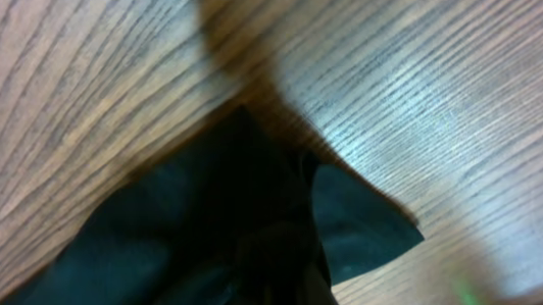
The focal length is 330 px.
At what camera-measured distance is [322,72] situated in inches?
5.93

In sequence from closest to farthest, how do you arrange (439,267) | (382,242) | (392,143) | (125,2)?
(125,2) < (392,143) < (382,242) < (439,267)

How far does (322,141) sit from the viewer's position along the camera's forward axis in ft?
0.57

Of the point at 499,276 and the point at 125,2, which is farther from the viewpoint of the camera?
the point at 499,276

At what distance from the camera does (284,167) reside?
0.17m

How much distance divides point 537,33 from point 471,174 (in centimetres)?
8.1

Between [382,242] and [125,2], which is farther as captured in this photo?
[382,242]

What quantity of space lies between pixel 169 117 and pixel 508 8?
15.8 cm

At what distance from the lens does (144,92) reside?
0.511 feet

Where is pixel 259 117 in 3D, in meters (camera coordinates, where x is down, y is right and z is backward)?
(-0.017, -0.006, -0.164)

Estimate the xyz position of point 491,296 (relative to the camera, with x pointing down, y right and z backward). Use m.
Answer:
(0.117, 0.179, -0.261)

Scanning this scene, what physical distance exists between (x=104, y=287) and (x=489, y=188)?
24.9 centimetres

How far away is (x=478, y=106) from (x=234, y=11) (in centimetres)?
12.6

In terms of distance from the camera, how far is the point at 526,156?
0.588ft

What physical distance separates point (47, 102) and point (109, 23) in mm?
53

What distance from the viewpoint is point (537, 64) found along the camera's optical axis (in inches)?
5.84

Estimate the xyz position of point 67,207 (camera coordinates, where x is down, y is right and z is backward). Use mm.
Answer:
(32, -120, -198)

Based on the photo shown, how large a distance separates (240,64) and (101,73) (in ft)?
0.20

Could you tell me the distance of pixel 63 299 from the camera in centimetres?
22.9

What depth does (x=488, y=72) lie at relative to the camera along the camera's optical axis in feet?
0.49

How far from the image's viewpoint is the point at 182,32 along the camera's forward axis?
140mm

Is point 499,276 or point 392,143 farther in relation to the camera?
point 499,276

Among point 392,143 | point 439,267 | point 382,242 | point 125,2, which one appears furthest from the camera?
point 439,267
